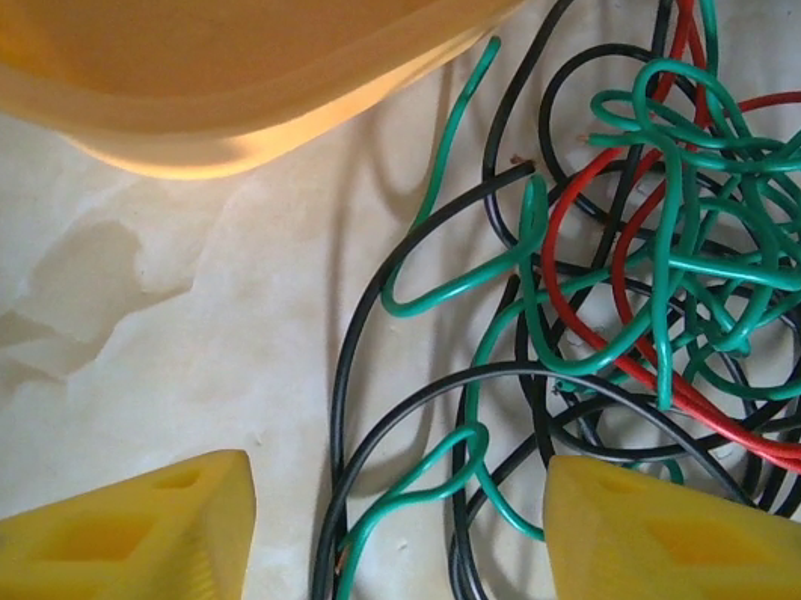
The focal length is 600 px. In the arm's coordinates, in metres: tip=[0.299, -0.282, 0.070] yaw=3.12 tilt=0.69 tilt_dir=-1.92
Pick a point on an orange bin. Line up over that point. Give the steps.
Orange bin: pixel (224, 36)
Where the gripper would land: (342, 449)
Gap right in the picture ≈ -0.034 m
Gap up in the picture ≈ 0.102 m
Picture right, in the arm's axes = (cos(yaw), sin(yaw)) = (cos(3.12), sin(3.12)) = (-1.000, 0.022)
Picture up, in the arm's axes = (-sin(yaw), cos(yaw)) = (-0.022, -1.000)
Move = gap right * picture right + gap up * picture up = -0.034 * (-1.000, 0.022) + 0.102 * (-0.022, -1.000) = (0.032, -0.103) m
Goal = tip + move = (0.299, -0.282) + (0.032, -0.103) = (0.331, -0.385) m
Distance to move = sqrt(0.032^2 + (-0.103)^2) = 0.108 m
Already lined up (within 0.02 m)? 0.108 >= 0.02, so no
